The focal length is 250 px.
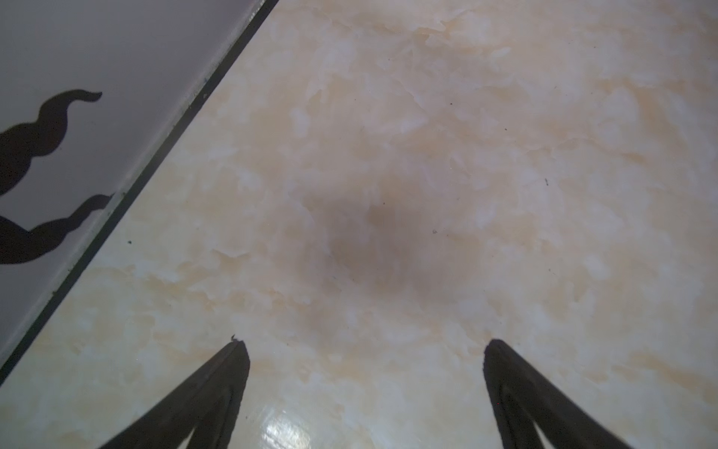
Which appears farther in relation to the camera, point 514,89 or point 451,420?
point 514,89

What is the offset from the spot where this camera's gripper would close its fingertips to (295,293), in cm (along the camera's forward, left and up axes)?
(7.3, 4.4, 0.1)

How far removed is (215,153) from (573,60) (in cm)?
29.6

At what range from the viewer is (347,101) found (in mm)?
199

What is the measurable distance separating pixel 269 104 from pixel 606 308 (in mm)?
274

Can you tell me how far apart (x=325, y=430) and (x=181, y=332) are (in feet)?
0.350

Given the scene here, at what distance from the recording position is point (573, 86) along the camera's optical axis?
0.662 feet

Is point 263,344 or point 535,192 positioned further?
point 535,192

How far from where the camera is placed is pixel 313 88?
202 millimetres

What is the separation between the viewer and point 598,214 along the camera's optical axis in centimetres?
17.8

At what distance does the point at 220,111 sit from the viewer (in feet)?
0.649

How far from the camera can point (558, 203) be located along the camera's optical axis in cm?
18.0

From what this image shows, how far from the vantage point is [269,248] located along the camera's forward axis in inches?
6.83

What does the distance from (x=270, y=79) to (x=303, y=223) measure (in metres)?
0.117

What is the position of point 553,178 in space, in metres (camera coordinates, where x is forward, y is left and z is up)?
(0.184, -0.140, 0.024)

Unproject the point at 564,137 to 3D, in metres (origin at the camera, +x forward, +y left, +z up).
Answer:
(0.192, -0.154, 0.054)

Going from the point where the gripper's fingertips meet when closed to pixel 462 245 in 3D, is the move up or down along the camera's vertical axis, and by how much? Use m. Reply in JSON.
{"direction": "up", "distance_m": 0.030}

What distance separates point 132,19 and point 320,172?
0.615 feet

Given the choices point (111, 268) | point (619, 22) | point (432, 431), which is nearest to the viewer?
point (432, 431)

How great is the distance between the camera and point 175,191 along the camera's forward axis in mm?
183

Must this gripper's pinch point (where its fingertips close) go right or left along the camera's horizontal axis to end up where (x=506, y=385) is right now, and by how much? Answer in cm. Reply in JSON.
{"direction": "right", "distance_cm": 4.6}

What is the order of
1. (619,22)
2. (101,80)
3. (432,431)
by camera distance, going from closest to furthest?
1. (432,431)
2. (101,80)
3. (619,22)

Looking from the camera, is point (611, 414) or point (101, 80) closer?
point (611, 414)

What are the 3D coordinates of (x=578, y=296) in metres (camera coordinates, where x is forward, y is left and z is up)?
(0.166, -0.142, -0.052)

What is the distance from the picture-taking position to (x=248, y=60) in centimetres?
20.9

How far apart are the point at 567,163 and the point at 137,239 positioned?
1.031 ft

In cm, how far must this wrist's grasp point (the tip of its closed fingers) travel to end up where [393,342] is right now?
7.4
